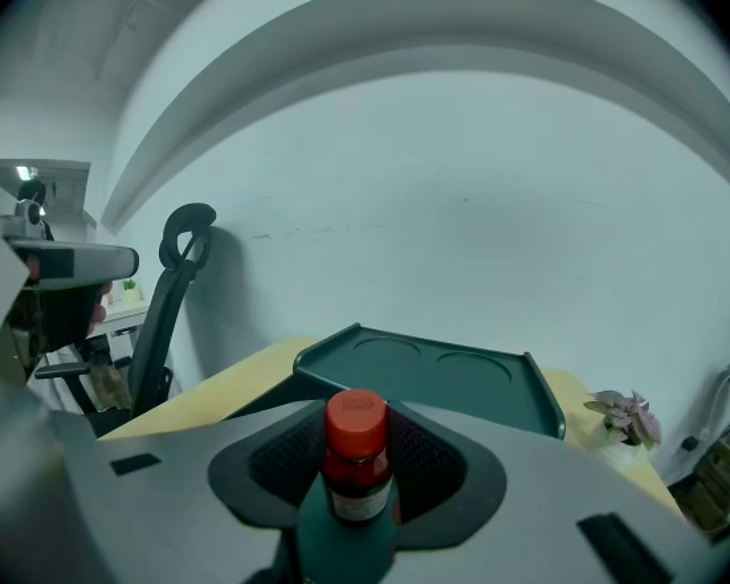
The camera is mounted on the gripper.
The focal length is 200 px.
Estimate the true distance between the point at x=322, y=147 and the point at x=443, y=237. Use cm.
It comes to 31.2 centimetres.

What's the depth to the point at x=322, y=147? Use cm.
37.1 centimetres from the camera.

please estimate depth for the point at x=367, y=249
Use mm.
Depth: 370 millimetres.

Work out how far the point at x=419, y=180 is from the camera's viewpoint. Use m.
It's roughly 0.324 metres from the lens.

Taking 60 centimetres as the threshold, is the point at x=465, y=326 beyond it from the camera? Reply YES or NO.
NO

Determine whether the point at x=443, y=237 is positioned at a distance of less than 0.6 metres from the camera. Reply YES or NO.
YES

